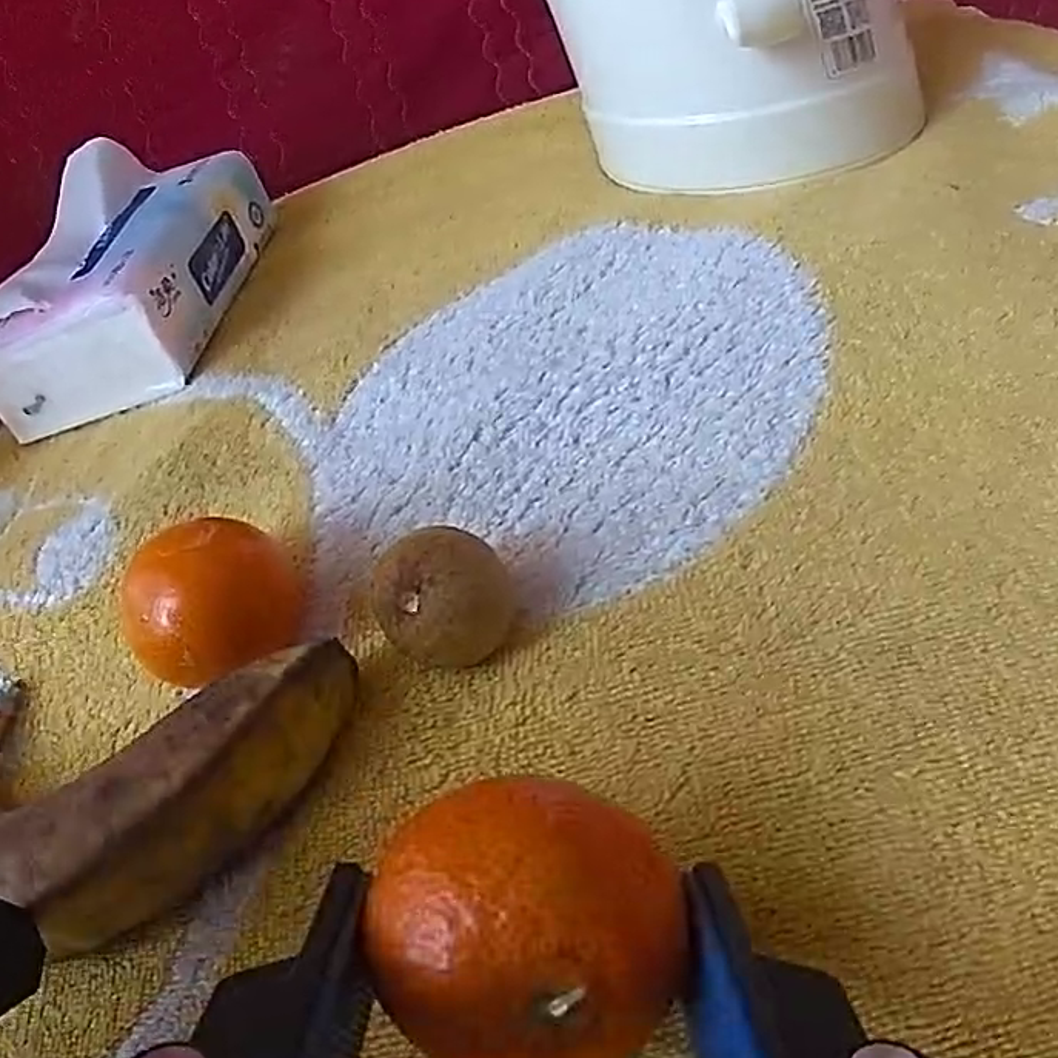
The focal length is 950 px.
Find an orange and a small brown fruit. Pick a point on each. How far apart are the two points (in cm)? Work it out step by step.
Orange: at (525, 914), depth ≈ 9.9 cm
Small brown fruit: at (439, 595), depth ≈ 16.8 cm
Offset in the image plane ≈ 4.1 cm
Depth offset = 16.8 - 9.9 = 6.9 cm
Distance = sqrt(offset in the image plane^2 + depth offset^2) = sqrt(4.1^2 + 6.9^2) = 8.0 cm
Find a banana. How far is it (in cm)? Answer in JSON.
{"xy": [123, 844], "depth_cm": 15.4}
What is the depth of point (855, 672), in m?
0.148
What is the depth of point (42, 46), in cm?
59.5
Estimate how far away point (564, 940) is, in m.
0.099
